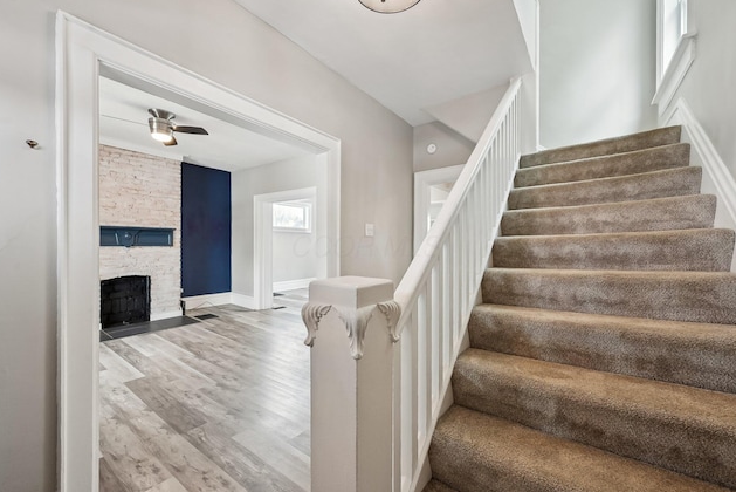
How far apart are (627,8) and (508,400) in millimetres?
4521

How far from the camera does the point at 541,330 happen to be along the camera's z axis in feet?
4.21

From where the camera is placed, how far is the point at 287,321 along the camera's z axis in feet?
14.4

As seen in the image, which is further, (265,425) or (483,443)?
(265,425)

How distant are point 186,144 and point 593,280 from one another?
16.0 feet

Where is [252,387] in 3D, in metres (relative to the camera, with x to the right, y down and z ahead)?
(-0.96, 1.17, 2.37)

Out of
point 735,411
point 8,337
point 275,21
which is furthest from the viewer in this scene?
point 275,21

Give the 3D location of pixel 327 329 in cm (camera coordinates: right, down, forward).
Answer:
(-11, 22, 75)

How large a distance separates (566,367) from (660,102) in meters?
2.76

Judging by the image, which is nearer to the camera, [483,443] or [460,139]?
[483,443]

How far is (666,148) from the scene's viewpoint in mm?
1788

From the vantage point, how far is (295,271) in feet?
24.3

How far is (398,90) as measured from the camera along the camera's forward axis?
2669mm

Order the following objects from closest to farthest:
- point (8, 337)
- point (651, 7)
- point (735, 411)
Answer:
point (735, 411) → point (8, 337) → point (651, 7)

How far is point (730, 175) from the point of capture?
131 cm

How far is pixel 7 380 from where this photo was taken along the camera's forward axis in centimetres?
100

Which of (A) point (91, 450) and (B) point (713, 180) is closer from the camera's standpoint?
(A) point (91, 450)

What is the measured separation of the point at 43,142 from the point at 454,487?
2.01 metres

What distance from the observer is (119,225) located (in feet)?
13.7

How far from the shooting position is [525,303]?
153 centimetres

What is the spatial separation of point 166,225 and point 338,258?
381 cm

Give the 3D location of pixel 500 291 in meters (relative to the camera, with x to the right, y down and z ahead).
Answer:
(0.75, 0.25, 1.61)

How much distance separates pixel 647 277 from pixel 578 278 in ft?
0.79
